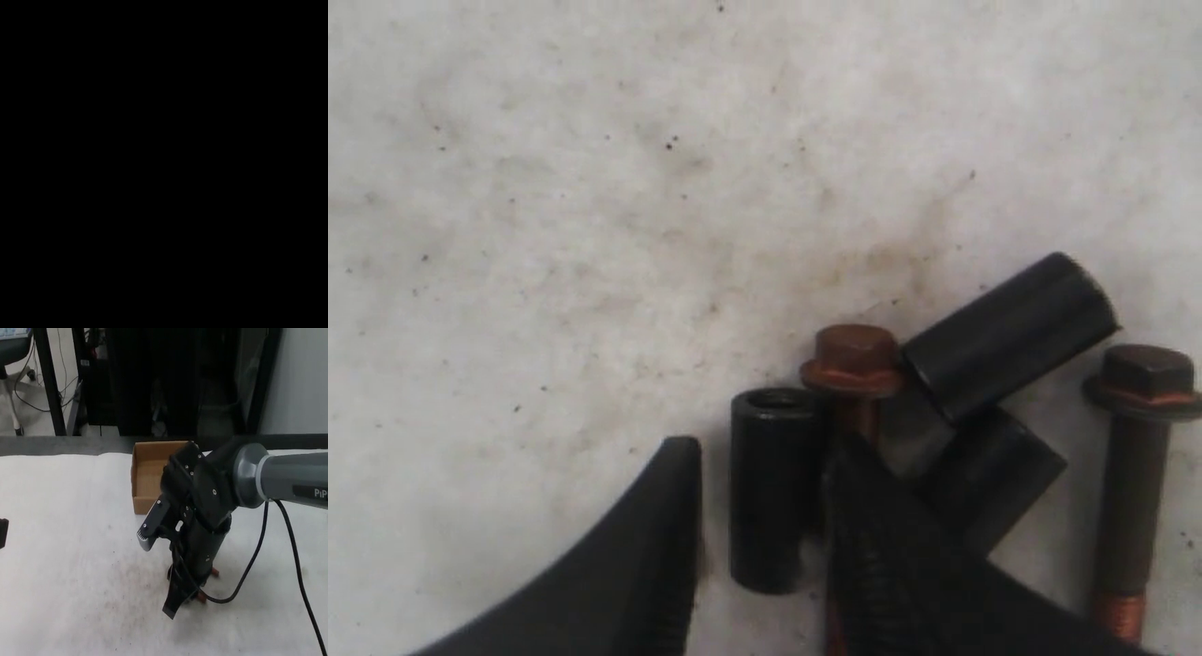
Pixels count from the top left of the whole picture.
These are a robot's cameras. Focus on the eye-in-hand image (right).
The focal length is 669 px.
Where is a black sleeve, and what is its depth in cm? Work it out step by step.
Position in the image: (776, 513)
Opposite edges: (774, 594), (780, 389)
Size in the image = √((780 - 774)² + (594 - 389)²) = 205 px
Actual size ≈ 3.6 cm
Depth = focal length × actual size / size in the image = 669 × 3.6 / 205 = 11.7 cm
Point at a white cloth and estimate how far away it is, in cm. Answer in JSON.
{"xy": [533, 206], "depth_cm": 12.7}
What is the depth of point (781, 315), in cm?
13.0
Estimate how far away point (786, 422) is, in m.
0.116
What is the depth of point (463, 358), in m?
0.131
